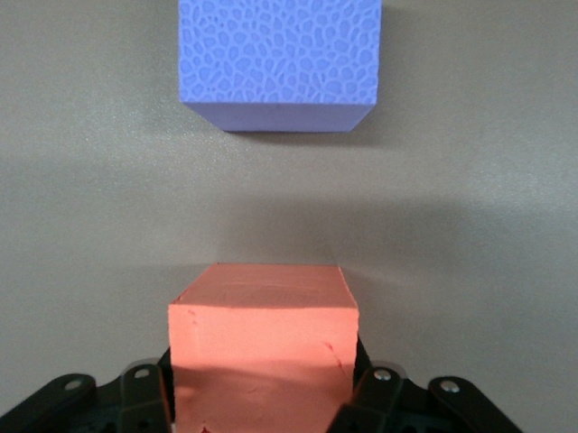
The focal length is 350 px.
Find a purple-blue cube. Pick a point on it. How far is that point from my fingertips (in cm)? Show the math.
Where the fingertips would meet: pixel (269, 352), depth ≈ 16.4 cm
Purple-blue cube: pixel (267, 65), depth ≈ 10.5 cm
Forward = object depth − fingertip depth = 10.5 − 16.4 = -5.9 cm
Right of the fingertips ≈ 0.3 cm
Down from the fingertips ≈ -10.9 cm
Total distance = √(forward² + right² + down²) = √((-5.9)² + 0.3² + (-10.9)²) = 12.4 cm
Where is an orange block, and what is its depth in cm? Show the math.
Position in the image: (264, 334)
Opposite edges: (172, 348), (355, 348)
Size in the image = 355 − 172 = 183 px
Real size ≈ 6.0 cm
Depth = focal length × real size ÷ size in the image = 350 × 6.0 ÷ 183 = 11.5 cm
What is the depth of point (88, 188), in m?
0.167
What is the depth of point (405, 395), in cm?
10.8
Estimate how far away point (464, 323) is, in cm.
17.1
